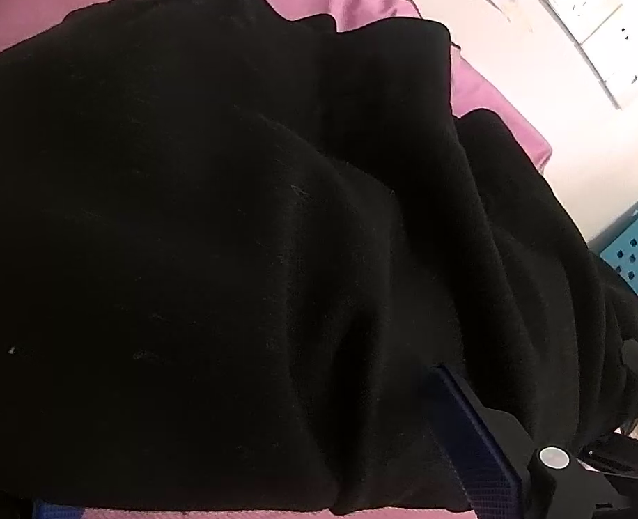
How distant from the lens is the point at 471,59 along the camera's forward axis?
0.40 meters

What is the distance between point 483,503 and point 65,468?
8.3 centimetres

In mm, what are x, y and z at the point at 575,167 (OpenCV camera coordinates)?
(411, -142, 577)

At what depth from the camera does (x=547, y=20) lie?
0.36 meters

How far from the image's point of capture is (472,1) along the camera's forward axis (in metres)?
0.34

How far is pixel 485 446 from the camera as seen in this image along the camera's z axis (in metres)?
0.08

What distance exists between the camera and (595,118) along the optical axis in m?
0.49

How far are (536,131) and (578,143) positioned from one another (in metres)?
0.11

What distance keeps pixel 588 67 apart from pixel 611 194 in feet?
1.10

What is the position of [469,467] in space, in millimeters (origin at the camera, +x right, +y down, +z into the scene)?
(35, 47, 85)

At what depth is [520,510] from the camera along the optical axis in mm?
65

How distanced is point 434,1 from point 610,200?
572mm

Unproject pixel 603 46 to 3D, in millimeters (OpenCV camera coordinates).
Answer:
(358, -256, 388)

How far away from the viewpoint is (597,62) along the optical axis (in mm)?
409

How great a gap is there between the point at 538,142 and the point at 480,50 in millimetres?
175

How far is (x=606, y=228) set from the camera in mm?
758

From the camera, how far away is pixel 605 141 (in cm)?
53.3

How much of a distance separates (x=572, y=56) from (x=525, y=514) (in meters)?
0.52
